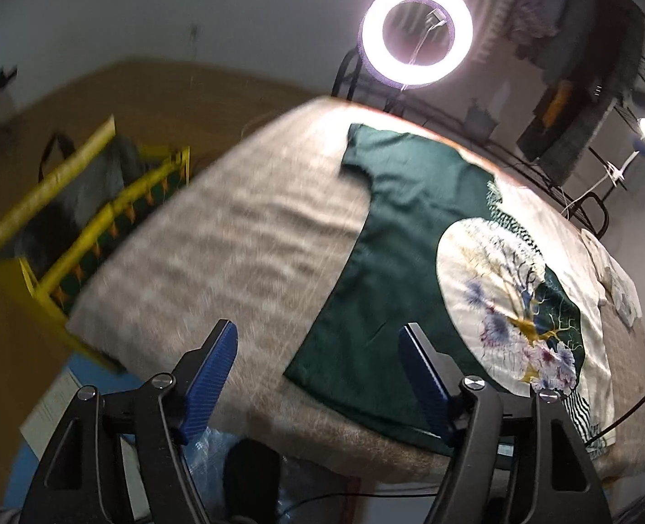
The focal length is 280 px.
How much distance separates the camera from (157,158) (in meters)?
0.357

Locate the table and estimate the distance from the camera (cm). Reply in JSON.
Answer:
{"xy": [205, 257], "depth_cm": 23.3}

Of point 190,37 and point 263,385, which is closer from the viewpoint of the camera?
point 263,385

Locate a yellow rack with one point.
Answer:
[82, 220]

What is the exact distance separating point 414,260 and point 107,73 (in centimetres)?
230.5

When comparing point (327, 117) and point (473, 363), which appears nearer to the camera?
point (473, 363)

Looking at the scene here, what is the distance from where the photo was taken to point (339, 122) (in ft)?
1.569

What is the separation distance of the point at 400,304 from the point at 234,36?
71.96 inches

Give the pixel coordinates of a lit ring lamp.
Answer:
[416, 39]

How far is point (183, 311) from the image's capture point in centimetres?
19.7

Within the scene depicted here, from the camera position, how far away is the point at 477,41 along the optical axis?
0.687m

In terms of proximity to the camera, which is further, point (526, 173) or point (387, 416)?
point (526, 173)

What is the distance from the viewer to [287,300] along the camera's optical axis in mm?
223

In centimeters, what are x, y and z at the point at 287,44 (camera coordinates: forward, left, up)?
(122.1, 18.6, 122.3)

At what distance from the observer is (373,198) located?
330mm

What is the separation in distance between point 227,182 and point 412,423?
0.303 m

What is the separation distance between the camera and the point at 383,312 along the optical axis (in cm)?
23.3

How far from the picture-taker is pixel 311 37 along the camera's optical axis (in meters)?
1.157

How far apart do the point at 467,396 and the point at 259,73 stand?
1.828m

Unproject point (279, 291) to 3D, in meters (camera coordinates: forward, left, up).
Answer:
(0.227, 0.035, -0.024)
